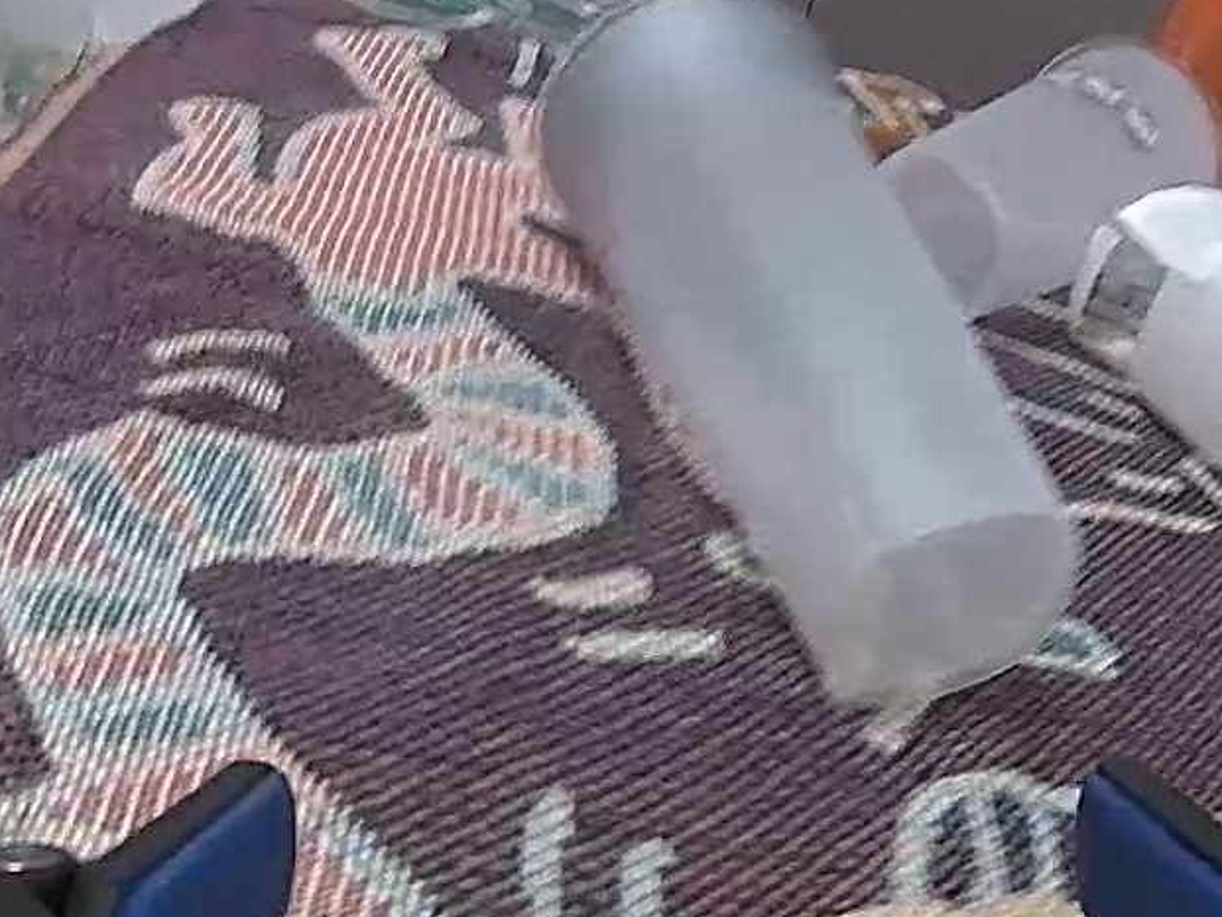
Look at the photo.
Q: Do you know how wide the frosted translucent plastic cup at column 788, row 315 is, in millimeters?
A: Something like 64 mm.
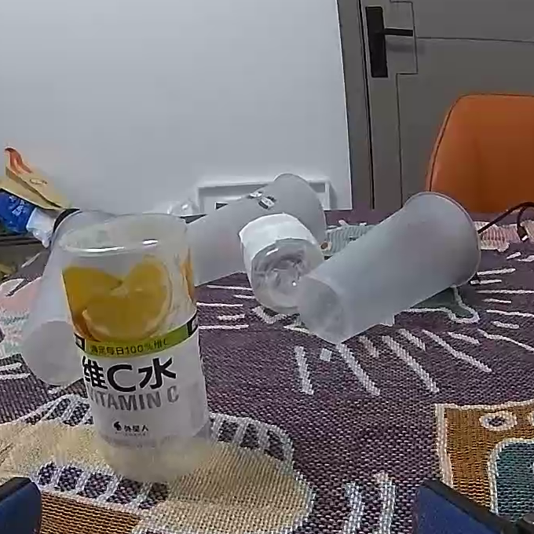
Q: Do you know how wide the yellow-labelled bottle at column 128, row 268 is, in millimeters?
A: Something like 55 mm.
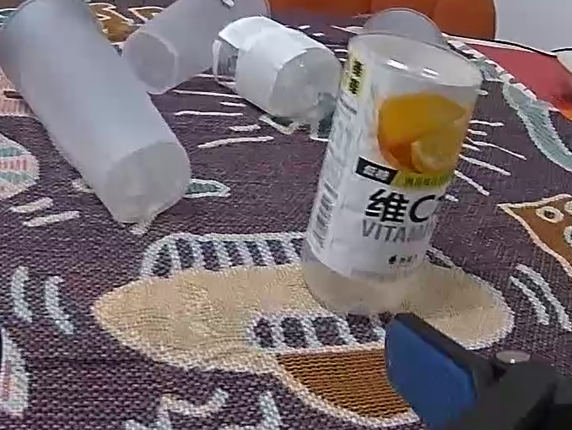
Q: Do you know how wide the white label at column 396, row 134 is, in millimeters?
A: Something like 56 mm.
